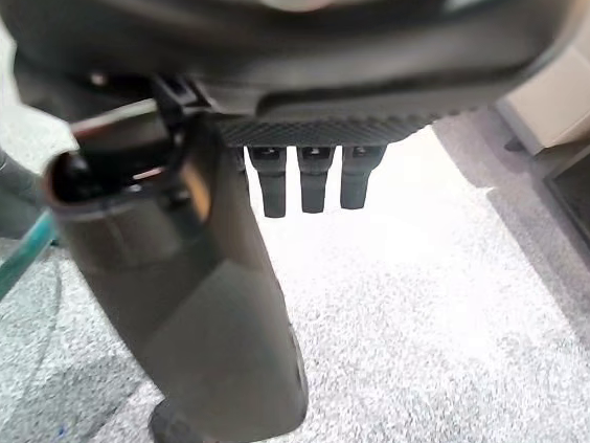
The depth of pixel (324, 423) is 16 inches.
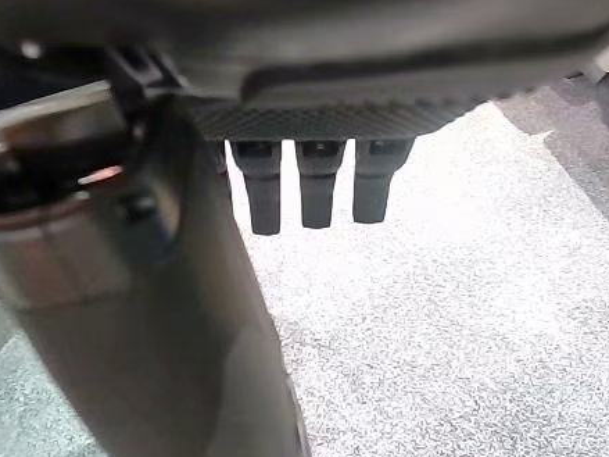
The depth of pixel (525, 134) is 29 inches.
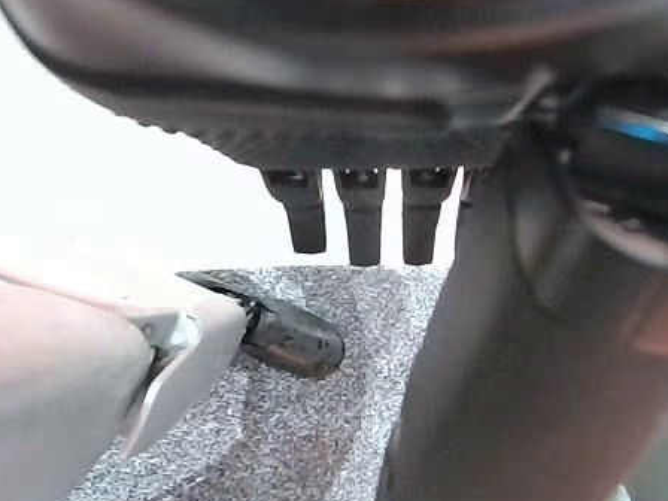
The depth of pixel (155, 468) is 18 inches.
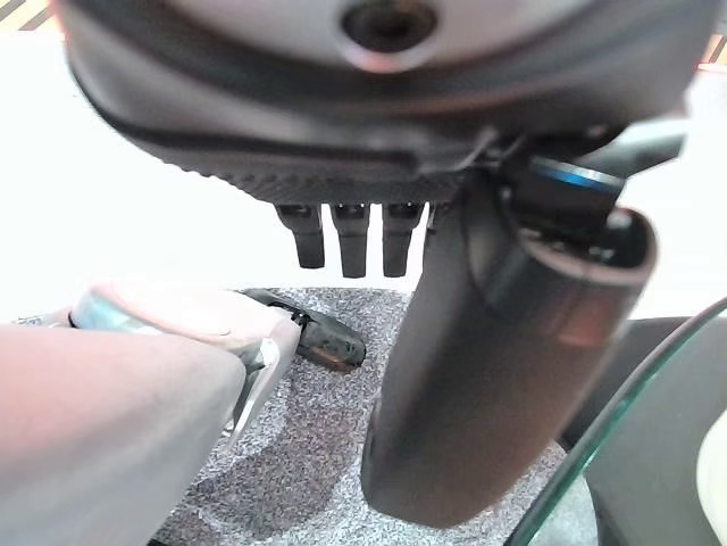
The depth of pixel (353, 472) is 19 inches.
